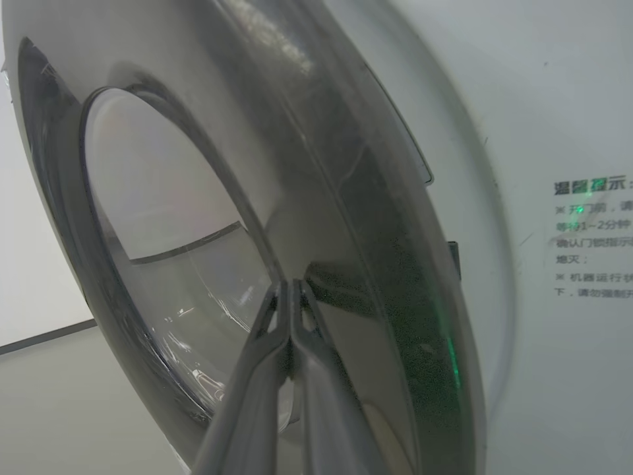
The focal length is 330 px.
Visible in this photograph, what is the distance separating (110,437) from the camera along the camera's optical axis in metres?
0.69

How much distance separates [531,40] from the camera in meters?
0.10

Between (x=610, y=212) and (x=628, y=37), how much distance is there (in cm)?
4.8

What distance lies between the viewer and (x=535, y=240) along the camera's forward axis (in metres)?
0.12

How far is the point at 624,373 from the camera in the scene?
119mm

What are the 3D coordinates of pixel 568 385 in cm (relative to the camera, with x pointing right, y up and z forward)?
(9.6, -5.7, 13.2)

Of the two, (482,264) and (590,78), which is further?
(482,264)

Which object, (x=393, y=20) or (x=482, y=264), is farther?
(x=482, y=264)

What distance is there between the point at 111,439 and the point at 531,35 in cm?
95.4

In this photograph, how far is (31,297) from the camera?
1147 mm

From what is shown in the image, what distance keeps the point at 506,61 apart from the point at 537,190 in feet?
0.14

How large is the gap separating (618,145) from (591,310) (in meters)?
0.06

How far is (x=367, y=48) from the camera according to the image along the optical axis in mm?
134

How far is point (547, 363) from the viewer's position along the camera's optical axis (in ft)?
0.44

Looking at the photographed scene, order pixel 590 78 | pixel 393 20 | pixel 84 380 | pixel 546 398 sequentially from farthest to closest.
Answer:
pixel 84 380, pixel 546 398, pixel 393 20, pixel 590 78

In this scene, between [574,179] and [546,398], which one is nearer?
[574,179]

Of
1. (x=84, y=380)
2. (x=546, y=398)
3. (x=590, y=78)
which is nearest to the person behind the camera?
(x=590, y=78)

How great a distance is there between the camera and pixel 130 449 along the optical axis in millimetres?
652

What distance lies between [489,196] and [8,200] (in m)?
1.58

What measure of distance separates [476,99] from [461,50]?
16mm

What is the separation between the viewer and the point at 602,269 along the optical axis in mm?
112

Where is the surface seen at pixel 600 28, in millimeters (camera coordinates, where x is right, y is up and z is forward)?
(76, 56, 91)

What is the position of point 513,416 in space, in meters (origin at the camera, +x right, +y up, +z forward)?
(0.088, -0.081, 0.154)
